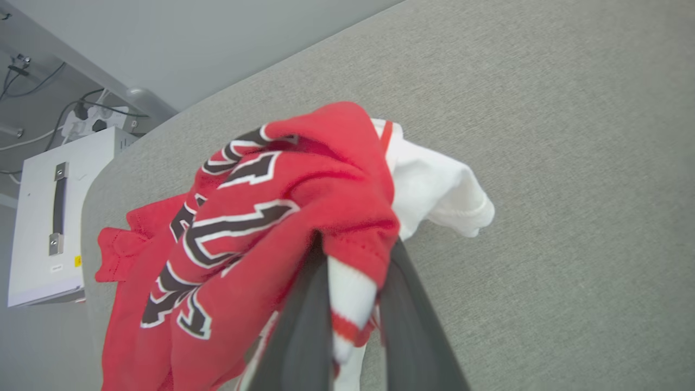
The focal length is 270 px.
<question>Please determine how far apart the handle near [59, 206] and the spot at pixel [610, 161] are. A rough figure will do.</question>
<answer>0.88 m.</answer>
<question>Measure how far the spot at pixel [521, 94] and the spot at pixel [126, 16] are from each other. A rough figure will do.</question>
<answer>0.53 m.</answer>
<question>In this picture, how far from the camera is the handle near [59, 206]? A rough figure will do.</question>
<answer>0.52 m.</answer>
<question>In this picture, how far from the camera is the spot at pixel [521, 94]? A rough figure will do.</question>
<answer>0.25 m.</answer>
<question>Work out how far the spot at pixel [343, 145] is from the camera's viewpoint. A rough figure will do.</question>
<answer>0.08 m.</answer>
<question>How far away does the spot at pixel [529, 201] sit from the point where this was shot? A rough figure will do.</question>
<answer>0.22 m.</answer>
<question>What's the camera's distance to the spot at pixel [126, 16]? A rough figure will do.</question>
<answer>0.37 m.</answer>
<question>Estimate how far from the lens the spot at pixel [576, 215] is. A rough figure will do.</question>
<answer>0.21 m.</answer>
